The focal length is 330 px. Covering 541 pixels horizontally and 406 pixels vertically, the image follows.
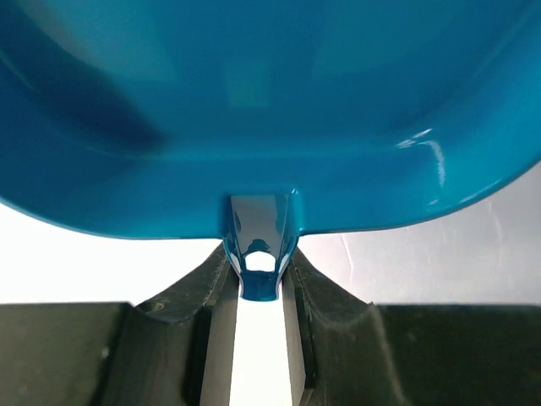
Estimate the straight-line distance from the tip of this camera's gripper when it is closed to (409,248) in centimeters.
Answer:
27.2

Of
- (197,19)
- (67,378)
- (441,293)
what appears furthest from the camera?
(441,293)

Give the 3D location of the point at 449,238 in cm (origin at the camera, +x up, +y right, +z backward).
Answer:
(-3.6, 21.1, -37.4)

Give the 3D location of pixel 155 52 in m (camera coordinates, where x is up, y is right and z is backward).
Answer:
(0.039, -0.027, -0.083)

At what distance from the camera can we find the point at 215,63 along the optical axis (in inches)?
3.39

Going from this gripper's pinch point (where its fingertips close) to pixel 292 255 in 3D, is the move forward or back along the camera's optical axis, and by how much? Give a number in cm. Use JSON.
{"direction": "back", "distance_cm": 3.5}

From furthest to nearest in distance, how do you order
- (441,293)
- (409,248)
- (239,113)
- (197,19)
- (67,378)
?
(409,248) → (441,293) → (239,113) → (197,19) → (67,378)

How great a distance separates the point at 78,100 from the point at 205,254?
0.910 ft

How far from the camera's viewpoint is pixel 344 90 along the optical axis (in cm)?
9.3

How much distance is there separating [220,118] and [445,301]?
0.332 metres

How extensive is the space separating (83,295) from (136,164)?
29.4 centimetres

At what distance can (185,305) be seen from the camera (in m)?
0.075

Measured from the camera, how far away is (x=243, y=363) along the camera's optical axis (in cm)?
30.1

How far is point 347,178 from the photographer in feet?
0.322

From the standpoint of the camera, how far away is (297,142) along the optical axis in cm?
10.6

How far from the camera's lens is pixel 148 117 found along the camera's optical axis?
9.6 centimetres

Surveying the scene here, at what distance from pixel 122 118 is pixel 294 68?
0.051 m

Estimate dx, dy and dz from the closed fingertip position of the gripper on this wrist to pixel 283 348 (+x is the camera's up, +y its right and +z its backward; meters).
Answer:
(-0.113, 0.020, -0.156)

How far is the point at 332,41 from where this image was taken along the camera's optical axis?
0.271 ft

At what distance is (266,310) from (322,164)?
0.249m

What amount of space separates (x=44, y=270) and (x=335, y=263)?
309 millimetres

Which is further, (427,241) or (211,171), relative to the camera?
(427,241)

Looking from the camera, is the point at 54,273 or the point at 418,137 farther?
the point at 54,273

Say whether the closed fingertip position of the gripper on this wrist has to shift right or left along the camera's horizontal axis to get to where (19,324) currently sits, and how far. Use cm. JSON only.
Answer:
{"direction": "left", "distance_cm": 2.3}

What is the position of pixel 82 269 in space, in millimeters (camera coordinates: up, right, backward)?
(-67, -191, -347)

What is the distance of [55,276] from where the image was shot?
34.5 centimetres
